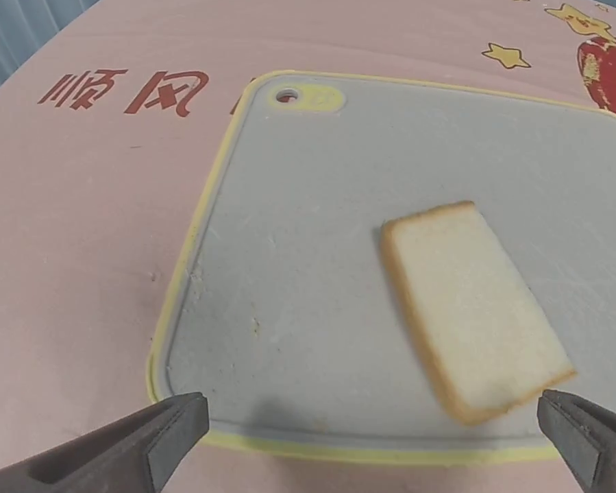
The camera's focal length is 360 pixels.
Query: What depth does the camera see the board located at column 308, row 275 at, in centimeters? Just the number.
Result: 14.2
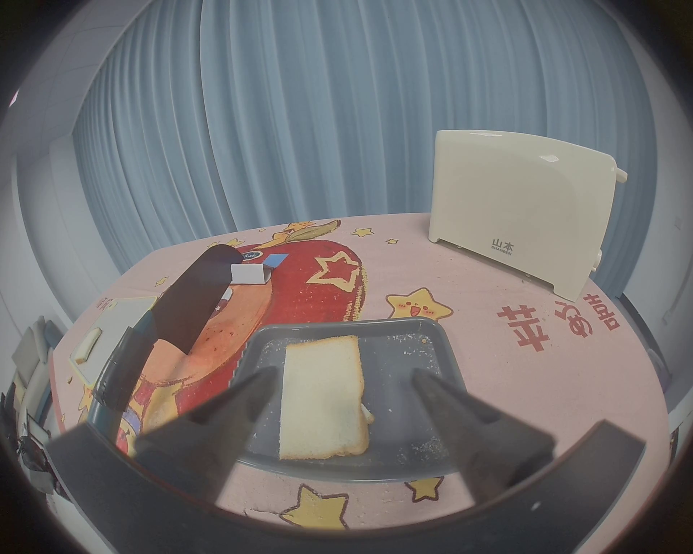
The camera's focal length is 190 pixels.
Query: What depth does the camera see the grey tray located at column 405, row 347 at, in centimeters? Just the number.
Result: 13.2
